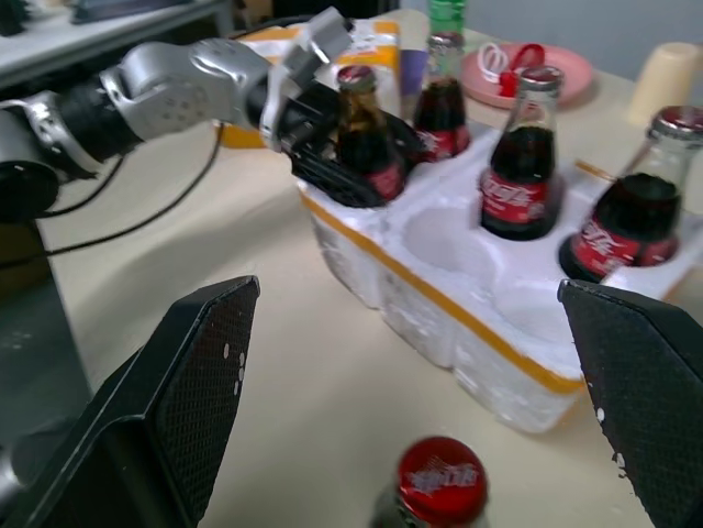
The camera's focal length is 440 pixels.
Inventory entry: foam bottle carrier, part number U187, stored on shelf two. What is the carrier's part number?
The carrier's part number is U187.
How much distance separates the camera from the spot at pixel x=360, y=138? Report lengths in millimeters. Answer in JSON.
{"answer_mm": 304}
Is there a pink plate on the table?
Yes, a pink plate is on the table near the back.
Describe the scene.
A robot arm is gripping a cola bottle at a white foam tray on a pale table. More bottles stand in and around the tray, and another with a red cap is between the black gripper jaws in the foreground. A pink plate and a beige cup are in the background.
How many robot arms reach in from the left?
One arm
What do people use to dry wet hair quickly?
A hair dryer
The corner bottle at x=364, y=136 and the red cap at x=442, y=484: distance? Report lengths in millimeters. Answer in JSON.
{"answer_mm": 237}
